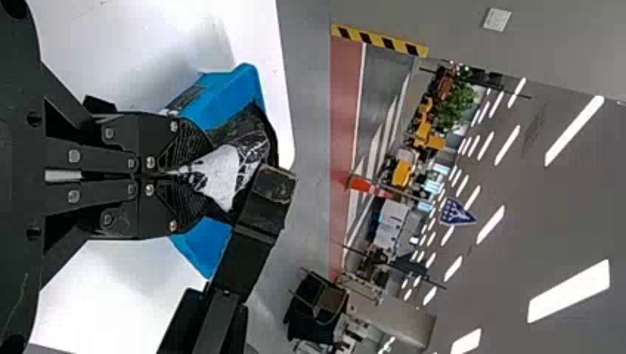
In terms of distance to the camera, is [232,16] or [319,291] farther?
[319,291]

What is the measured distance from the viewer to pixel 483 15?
6.612ft

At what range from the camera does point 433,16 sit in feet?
7.097

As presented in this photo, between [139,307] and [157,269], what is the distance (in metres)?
0.066

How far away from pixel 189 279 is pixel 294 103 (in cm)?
214.6

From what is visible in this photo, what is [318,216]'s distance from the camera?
4.379 metres

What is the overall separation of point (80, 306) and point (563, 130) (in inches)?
220.58

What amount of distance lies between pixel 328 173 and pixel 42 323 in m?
3.831

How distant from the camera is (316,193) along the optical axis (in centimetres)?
398.7

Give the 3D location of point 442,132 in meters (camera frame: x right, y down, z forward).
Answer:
(4.360, -1.488, 10.792)

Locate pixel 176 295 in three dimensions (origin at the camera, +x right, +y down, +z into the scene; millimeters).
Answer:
(-254, 223, 588)

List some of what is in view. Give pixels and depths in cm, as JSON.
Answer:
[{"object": "orange traffic cone", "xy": [359, 183], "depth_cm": 513.0}]

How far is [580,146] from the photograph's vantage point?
12.497 ft

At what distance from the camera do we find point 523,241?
4149 mm

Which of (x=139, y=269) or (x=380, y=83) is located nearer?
(x=139, y=269)

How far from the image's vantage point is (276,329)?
447.0 cm

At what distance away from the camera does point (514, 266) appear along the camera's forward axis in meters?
4.104

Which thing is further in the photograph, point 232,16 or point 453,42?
point 453,42
